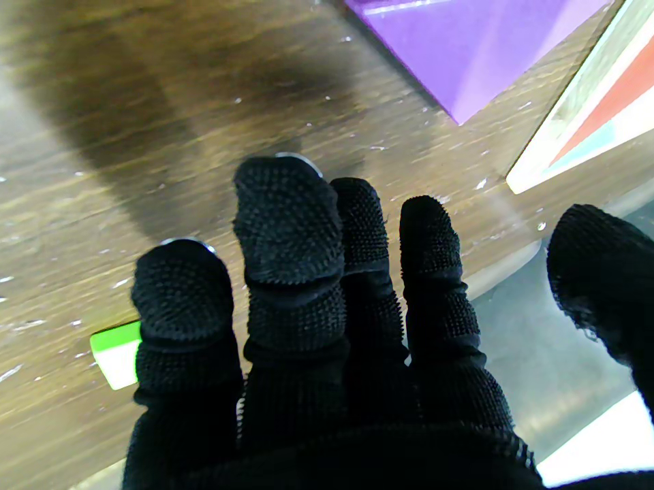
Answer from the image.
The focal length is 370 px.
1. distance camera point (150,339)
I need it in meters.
approx. 0.078 meters
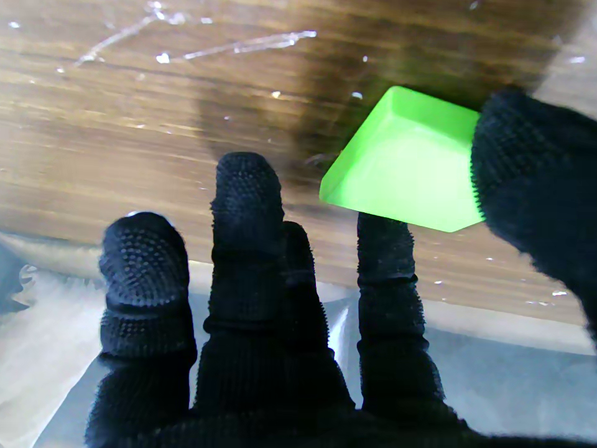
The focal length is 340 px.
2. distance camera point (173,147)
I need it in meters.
approx. 0.109 meters
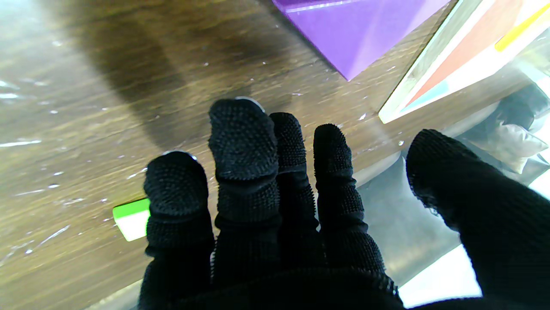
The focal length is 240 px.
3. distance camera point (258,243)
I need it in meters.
approx. 0.071 meters
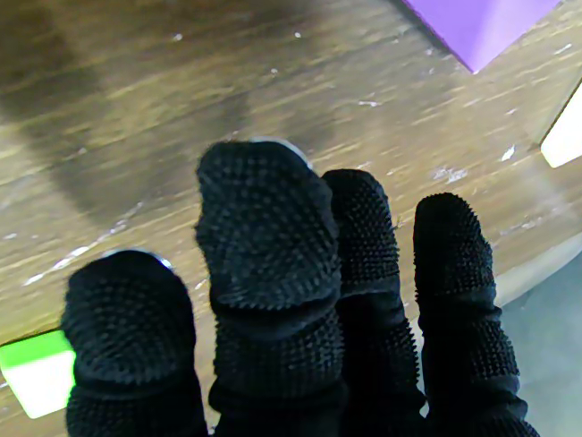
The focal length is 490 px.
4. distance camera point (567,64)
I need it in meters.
approx. 0.163 meters
